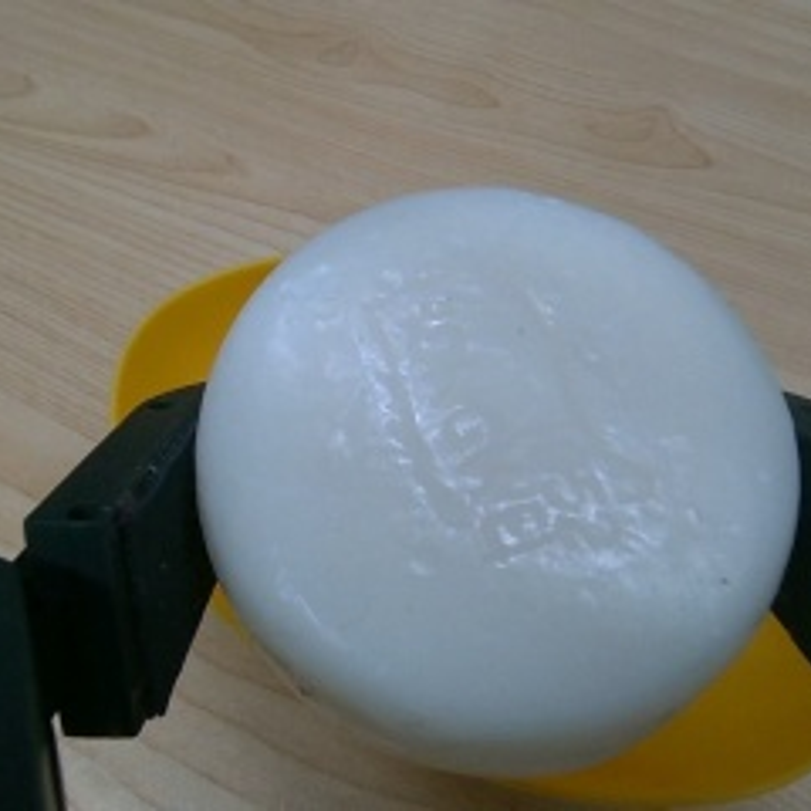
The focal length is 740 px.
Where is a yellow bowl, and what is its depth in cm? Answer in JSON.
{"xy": [762, 728], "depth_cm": 9.0}
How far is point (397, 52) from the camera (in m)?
0.25
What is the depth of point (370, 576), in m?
0.07
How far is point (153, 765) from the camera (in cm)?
14.9
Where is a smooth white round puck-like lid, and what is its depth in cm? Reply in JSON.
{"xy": [498, 464], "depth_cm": 7.2}
